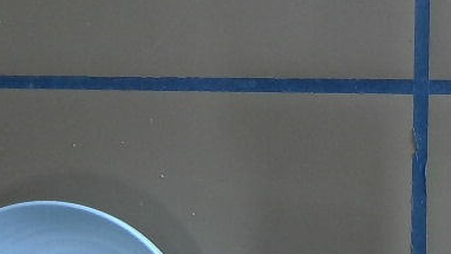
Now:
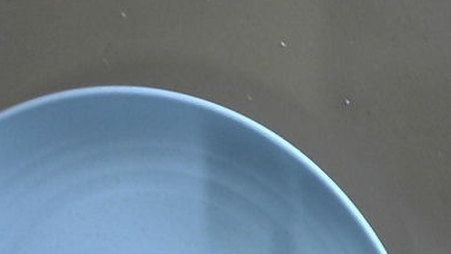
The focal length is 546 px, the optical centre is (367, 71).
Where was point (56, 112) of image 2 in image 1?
[30, 209]
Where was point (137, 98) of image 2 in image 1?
[74, 207]
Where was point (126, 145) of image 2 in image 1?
[68, 226]
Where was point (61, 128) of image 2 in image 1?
[32, 216]
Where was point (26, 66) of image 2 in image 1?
[15, 167]
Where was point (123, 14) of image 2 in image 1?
[73, 144]
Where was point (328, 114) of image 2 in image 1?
[182, 217]
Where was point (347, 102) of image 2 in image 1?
[193, 212]
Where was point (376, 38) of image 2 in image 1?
[212, 178]
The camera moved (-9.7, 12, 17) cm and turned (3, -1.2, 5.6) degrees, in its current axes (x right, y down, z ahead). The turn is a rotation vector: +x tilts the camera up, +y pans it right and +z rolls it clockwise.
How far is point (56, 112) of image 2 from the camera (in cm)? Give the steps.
Match in image 1: (30, 209)
Lens distortion: small
Corrected for the turn = (30, 209) rotated by (-3, 1.2, -5.6) degrees = (57, 270)
Disparity in y = 270 − 112 = 158 px
Pixels from centre = 270 − 71 = 199 px
Depth = (focal length × move down − pixels from centre × move ahead) ÷ disparity = (546 × 12 − 199 × 17) ÷ 158 = (6552 − 3383) ÷ 158 = 3169 ÷ 158 = 20.1 cm
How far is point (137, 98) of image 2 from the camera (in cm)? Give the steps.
Match in image 1: (74, 207)
Lens distortion: small
Corrected for the turn = (74, 207) rotated by (-3, 1.2, -5.6) degrees = (100, 264)
Disparity in y = 264 − 98 = 166 px
Pixels from centre = 264 − 71 = 193 px
Depth = (focal length × move down − pixels from centre × move ahead) ÷ disparity = (546 × 12 − 193 × 17) ÷ 166 = (6552 − 3281) ÷ 166 = 3271 ÷ 166 = 19.7 cm
